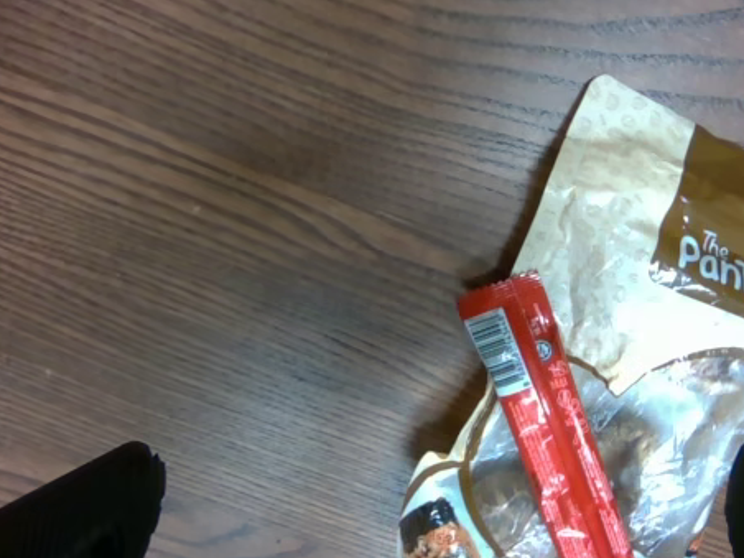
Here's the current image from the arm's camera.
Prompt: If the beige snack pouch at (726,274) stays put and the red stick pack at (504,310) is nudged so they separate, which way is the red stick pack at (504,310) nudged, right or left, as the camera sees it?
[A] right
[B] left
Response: [B] left

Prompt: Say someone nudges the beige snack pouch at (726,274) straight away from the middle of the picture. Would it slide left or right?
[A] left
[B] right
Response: [B] right

